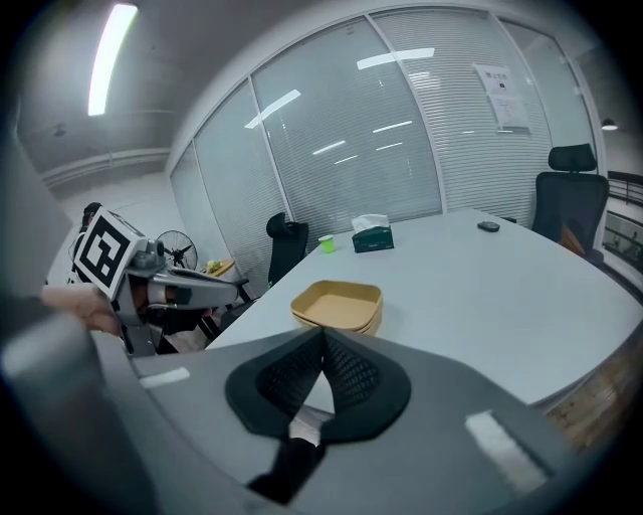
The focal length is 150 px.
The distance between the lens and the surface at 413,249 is 19 in.
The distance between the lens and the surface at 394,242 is 24 in.
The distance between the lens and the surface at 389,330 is 9 in.
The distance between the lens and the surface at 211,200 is 61 in.
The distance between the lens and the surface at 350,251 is 26 in.
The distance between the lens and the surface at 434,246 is 18 in.
